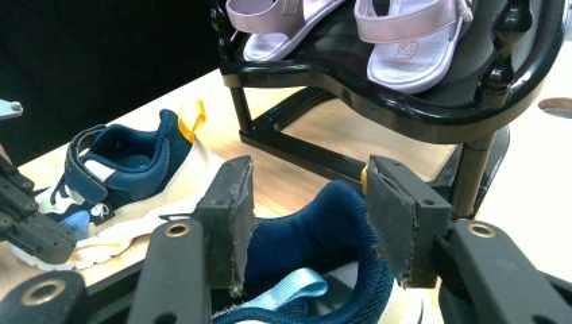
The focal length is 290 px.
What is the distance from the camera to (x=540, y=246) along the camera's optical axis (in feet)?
0.674

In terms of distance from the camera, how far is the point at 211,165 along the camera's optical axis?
0.854 ft

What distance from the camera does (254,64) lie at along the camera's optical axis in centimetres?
27.2

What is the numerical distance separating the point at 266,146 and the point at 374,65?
167mm

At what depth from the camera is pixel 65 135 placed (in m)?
1.002

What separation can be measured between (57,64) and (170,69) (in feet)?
1.196

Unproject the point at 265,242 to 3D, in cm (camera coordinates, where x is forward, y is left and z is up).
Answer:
(15.7, 1.0, -4.3)

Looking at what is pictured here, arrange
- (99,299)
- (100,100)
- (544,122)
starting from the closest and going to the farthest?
(99,299), (544,122), (100,100)

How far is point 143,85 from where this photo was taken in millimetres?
1109

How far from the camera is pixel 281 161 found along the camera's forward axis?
0.331 metres

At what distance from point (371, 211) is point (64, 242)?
23.8 centimetres

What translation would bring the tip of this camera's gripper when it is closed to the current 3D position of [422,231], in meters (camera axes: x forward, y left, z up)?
(-0.040, -0.025, -0.009)

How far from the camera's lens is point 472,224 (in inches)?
2.67

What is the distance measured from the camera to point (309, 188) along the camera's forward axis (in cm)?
29.0

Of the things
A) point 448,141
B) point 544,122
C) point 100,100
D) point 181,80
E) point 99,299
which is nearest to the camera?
point 99,299

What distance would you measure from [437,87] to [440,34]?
0.034 m

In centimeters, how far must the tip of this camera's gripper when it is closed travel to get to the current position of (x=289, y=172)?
20.2

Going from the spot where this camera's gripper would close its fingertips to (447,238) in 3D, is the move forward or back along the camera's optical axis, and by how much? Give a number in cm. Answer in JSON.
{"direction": "back", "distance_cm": 4.1}

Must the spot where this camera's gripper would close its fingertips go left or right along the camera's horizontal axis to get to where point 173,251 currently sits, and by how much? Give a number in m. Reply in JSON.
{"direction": "left", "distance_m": 0.032}

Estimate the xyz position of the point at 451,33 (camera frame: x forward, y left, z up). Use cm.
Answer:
(18.4, -10.6, 8.2)

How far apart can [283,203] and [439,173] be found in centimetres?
15.0

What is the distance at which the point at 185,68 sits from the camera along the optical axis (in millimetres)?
1203

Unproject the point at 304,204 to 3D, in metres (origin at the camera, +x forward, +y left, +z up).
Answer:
(0.274, -0.018, -0.039)

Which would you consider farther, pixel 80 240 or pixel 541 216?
pixel 80 240

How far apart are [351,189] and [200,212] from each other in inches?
3.26

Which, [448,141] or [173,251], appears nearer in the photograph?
[173,251]

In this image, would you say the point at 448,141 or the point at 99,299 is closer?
the point at 99,299
